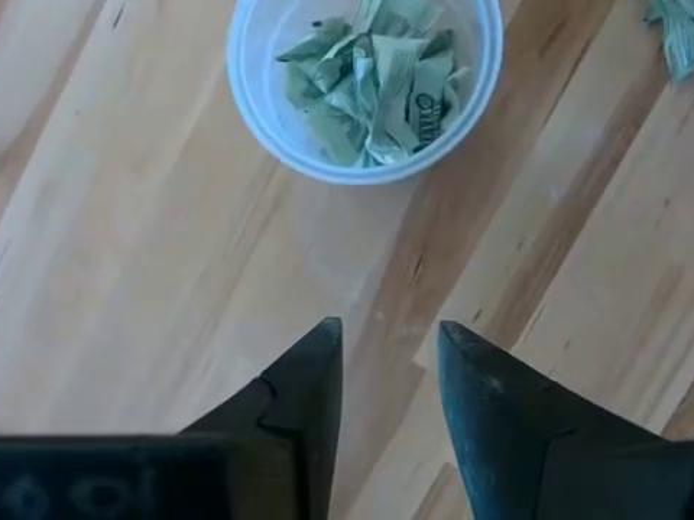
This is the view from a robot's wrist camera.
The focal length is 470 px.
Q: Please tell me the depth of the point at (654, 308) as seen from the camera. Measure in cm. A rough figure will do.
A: About 24cm from the camera.
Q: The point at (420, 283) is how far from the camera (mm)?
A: Roughly 261mm.
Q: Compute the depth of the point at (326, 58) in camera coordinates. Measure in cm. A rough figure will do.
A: About 19cm.
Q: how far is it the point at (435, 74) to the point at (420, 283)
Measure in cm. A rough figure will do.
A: I'd say 12cm.
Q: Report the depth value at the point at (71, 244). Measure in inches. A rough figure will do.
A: 11in, roughly.
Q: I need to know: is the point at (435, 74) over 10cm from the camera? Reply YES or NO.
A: YES
